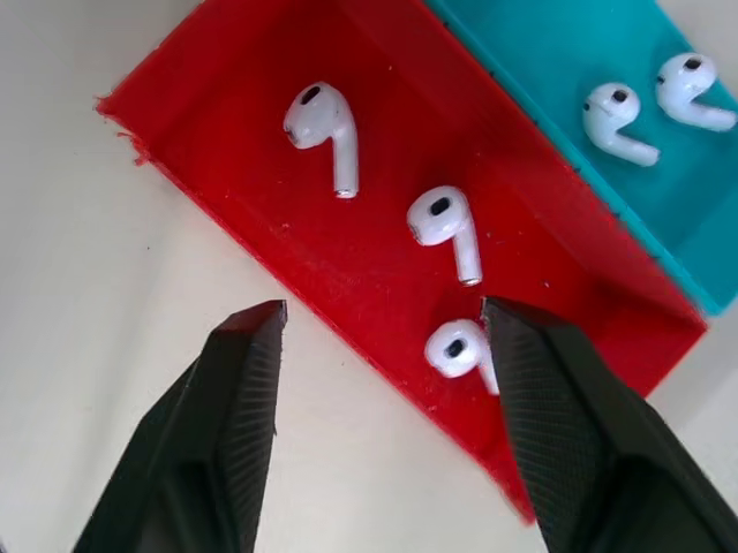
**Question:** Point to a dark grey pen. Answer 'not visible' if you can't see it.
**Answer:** not visible

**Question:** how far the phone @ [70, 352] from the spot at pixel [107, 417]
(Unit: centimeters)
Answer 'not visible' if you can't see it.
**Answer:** not visible

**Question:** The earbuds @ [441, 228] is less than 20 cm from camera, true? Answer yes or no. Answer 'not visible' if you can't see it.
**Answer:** Yes

